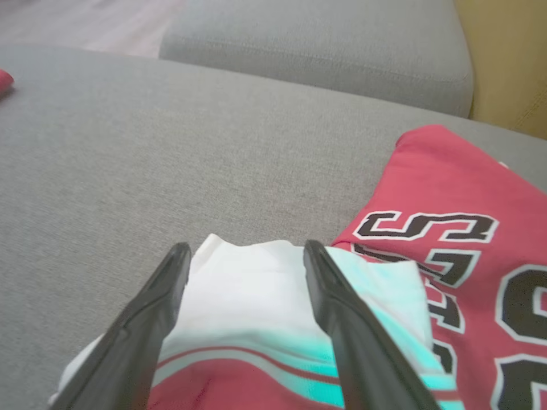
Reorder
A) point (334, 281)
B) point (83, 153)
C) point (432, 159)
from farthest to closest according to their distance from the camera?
1. point (83, 153)
2. point (432, 159)
3. point (334, 281)

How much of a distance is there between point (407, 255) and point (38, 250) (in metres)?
0.226

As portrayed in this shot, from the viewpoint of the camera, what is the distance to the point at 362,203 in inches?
8.21

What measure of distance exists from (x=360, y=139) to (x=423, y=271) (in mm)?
141

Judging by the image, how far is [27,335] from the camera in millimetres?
137

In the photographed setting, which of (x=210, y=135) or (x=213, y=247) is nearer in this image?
(x=213, y=247)

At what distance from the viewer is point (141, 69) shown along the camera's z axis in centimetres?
32.7

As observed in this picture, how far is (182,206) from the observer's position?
7.65 inches

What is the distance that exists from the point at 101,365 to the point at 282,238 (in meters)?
0.136

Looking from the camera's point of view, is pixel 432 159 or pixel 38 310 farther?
pixel 432 159

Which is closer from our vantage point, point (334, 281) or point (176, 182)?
point (334, 281)

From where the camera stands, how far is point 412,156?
0.675ft

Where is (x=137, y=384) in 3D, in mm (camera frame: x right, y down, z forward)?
(-32, 42, 59)

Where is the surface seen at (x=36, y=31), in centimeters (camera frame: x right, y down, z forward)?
(-112.4, -83.5, 124.2)

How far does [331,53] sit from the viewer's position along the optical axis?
0.459 meters

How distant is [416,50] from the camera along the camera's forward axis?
46.6 centimetres

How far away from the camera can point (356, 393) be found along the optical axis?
0.063 m

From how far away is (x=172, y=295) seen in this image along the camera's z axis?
0.081m

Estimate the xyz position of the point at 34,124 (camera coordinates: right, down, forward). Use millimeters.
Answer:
(-226, -77, 244)

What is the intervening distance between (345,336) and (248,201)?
0.455ft

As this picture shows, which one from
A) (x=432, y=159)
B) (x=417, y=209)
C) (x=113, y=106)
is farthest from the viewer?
(x=113, y=106)

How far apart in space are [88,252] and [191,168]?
3.74 inches

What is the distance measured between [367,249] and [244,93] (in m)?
0.214
